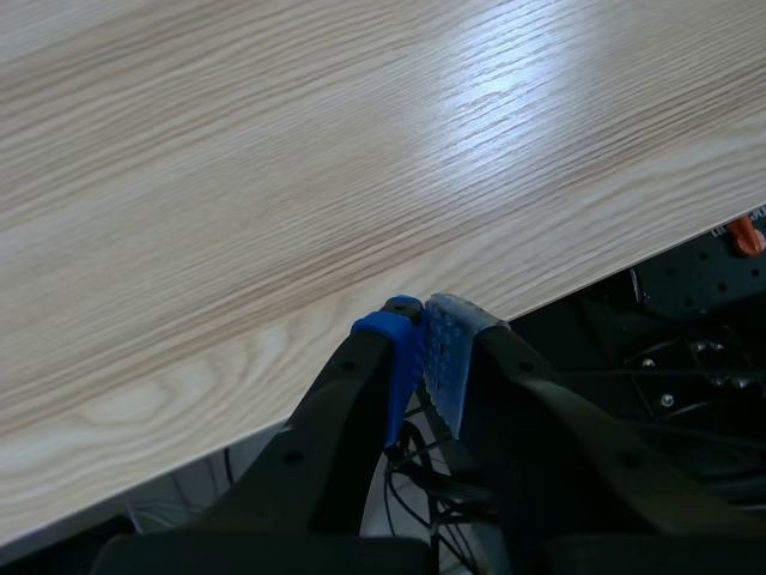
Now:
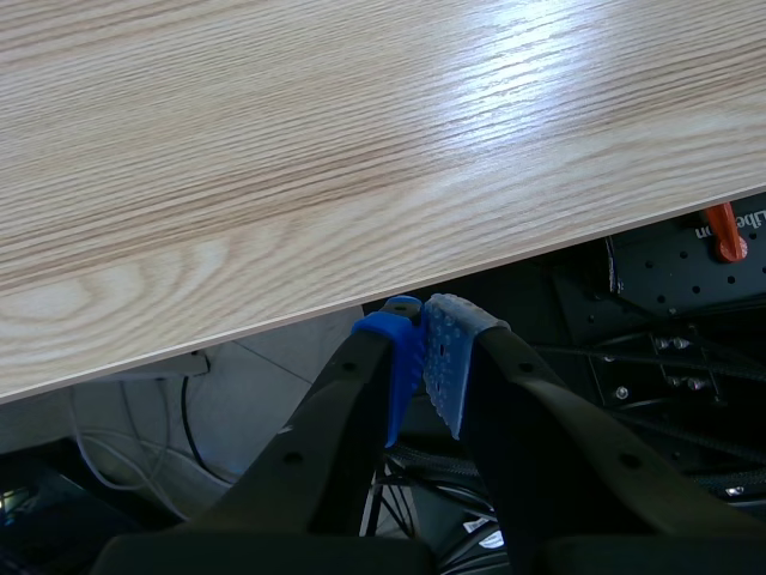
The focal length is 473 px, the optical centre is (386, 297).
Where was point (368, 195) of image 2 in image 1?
[407, 265]
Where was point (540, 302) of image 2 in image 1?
[570, 322]
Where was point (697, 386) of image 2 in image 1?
[742, 384]
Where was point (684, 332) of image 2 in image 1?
[719, 335]
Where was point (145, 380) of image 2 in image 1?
hidden
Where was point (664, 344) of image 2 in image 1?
[701, 346]
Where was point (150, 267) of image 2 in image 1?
[218, 360]
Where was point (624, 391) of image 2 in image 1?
[669, 398]
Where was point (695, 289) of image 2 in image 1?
[722, 287]
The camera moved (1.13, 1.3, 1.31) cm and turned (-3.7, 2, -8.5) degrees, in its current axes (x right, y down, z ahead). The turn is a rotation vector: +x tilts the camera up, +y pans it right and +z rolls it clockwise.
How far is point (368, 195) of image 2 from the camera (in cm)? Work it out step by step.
Match in image 1: (407, 265)
Lens distortion: small
With the camera's turn undone = (407, 265) rotated by (3.7, -2, 8.5) degrees = (397, 237)
Shift in y = 237 − 195 = 42 px
Pixels from centre = 237 − 297 = -60 px
Depth = (focal length × move down − pixels from centre × move ahead) / shift = (473 × 1.3 − (-60) × 1.31) / 42 = (614.9 − (-78.6)) / 42 = 693.5 / 42 = 16.5 cm
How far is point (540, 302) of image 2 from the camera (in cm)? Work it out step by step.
Match in image 1: (570, 322)
Lens distortion: small
With the camera's turn undone = (570, 322) rotated by (3.7, -2, 8.5) degrees = (547, 317)
Shift in y = 317 − 302 = 15 px
Pixels from centre = 317 − 297 = 20 px
Depth = (focal length × move down − pixels from centre × move ahead) / shift = (473 × 1.3 − 20 × 1.31) / 15 = (614.9 − 26.2) / 15 = 588.7 / 15 = 39.2 cm
